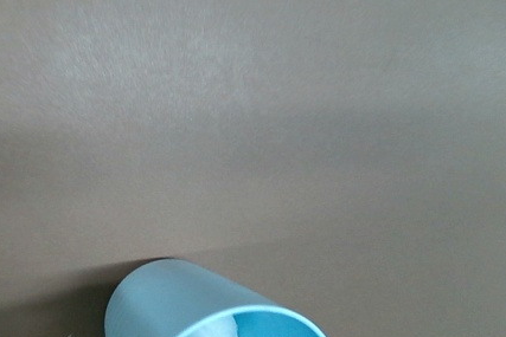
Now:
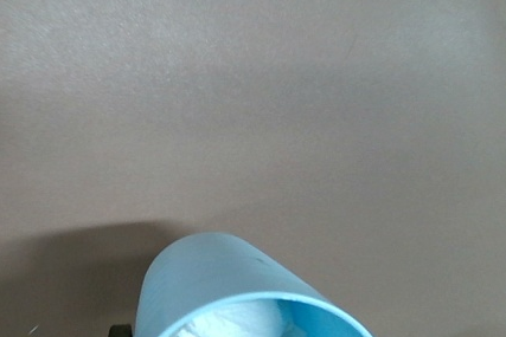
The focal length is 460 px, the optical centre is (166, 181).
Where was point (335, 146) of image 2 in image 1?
[375, 160]
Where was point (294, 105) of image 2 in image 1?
[332, 118]
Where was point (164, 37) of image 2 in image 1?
[202, 48]
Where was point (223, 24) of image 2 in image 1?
[260, 36]
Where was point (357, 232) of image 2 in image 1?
[399, 251]
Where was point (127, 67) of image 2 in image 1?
[165, 78]
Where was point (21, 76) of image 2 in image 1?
[64, 84]
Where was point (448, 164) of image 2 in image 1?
[495, 183]
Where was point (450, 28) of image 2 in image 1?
[493, 43]
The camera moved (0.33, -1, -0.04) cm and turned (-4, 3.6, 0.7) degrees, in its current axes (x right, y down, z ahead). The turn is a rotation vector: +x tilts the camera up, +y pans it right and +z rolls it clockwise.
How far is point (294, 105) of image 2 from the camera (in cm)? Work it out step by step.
In image 1: (332, 118)
Lens distortion: small
With the camera's turn undone = (332, 118) rotated by (4, -3.6, -0.7) degrees = (301, 85)
Disparity in y = 85 - 105 = -20 px
Pixels from centre = 85 - 181 = -96 px
Depth = (focal length * move down - pixels from centre * move ahead) / disparity = (460 * (-1) - (-96) * (-0.04)) / (-20) = (-460 - 3.84) / (-20) = -463.84 / (-20) = 23.2 cm
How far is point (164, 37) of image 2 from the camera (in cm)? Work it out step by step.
In image 1: (202, 48)
Lens distortion: small
With the camera's turn undone = (202, 48) rotated by (4, -3.6, -0.7) degrees = (172, 13)
Disparity in y = 13 - 37 = -24 px
Pixels from centre = 13 - 181 = -168 px
Depth = (focal length * move down - pixels from centre * move ahead) / disparity = (460 * (-1) - (-168) * (-0.04)) / (-24) = (-460 - 6.72) / (-24) = -466.72 / (-24) = 19.4 cm
